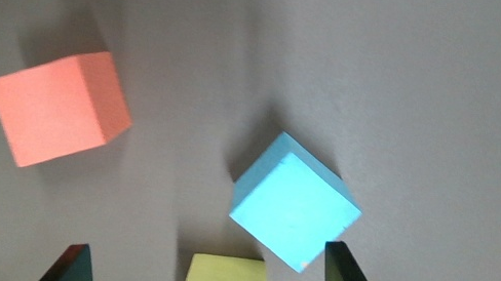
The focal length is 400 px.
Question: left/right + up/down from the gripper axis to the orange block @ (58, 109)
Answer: left 9.8cm and up 4.6cm

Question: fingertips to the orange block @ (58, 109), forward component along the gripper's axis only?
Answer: 8.7cm

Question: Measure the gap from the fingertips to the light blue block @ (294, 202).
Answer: 9.6cm

